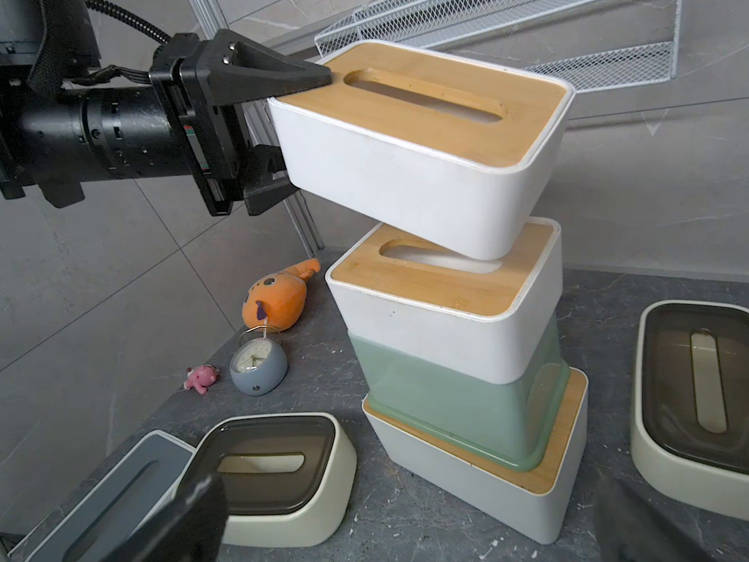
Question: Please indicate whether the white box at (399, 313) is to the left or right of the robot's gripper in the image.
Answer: Left.

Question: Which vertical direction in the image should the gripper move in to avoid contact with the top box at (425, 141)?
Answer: Down.

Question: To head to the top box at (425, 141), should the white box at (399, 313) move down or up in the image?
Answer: Up.

